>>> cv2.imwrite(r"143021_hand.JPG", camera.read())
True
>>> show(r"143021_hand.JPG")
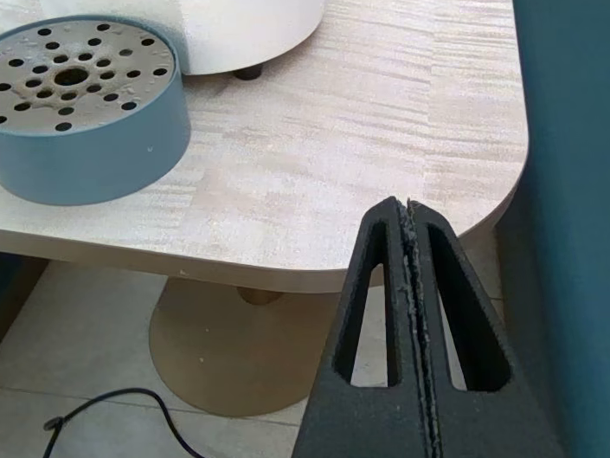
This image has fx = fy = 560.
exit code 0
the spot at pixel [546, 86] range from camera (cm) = 93
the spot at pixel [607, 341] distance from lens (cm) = 60
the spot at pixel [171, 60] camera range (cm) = 34
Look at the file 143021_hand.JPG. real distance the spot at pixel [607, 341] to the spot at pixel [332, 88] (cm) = 44
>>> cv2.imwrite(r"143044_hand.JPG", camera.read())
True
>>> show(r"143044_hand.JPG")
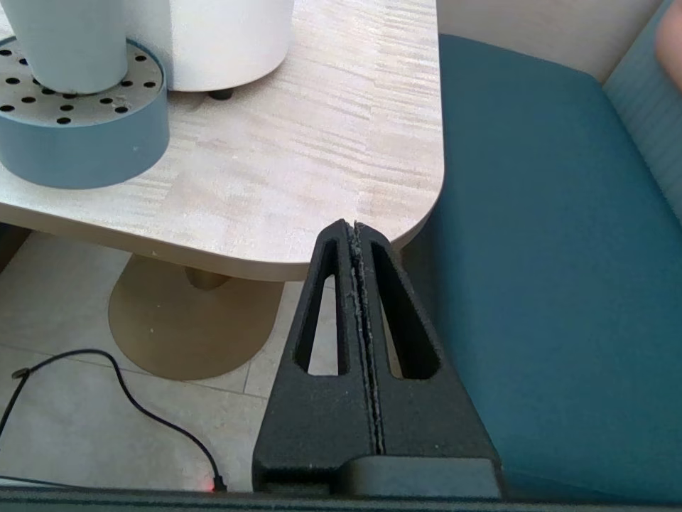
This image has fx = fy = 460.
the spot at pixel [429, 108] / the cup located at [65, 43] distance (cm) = 31
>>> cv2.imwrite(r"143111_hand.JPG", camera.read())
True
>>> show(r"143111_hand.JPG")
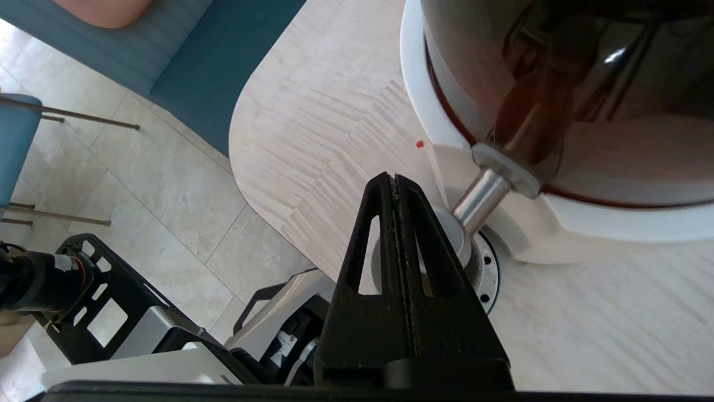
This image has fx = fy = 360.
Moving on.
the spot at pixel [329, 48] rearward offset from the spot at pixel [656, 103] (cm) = 40
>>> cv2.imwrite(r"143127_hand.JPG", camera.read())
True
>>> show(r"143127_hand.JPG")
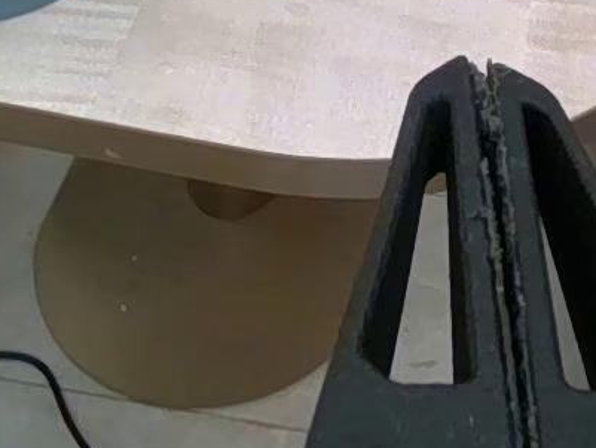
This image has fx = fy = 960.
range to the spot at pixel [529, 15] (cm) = 33
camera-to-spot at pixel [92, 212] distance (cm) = 113
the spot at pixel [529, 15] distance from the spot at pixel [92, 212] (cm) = 86
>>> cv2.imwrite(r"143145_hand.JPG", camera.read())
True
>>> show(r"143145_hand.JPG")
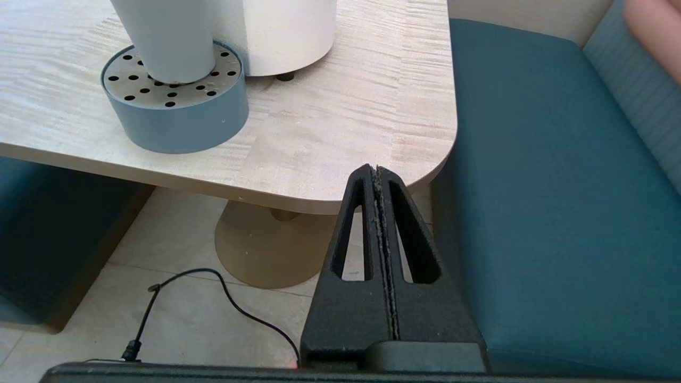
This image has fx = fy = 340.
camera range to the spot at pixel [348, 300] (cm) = 8
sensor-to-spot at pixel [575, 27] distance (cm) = 121
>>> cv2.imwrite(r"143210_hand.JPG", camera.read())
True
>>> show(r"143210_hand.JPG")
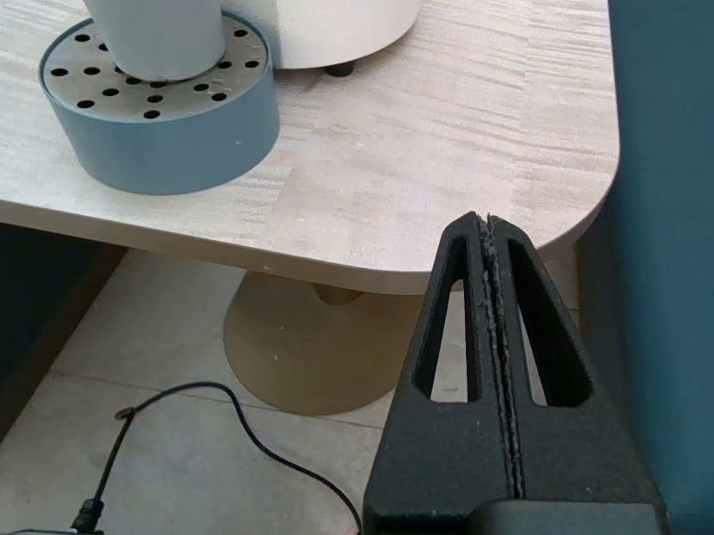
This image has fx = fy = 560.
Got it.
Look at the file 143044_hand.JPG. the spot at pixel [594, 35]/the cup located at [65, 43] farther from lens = spot at pixel [594, 35]
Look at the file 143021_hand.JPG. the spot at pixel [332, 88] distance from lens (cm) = 40
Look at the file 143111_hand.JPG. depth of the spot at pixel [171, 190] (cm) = 149
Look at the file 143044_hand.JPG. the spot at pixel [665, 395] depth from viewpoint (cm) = 68
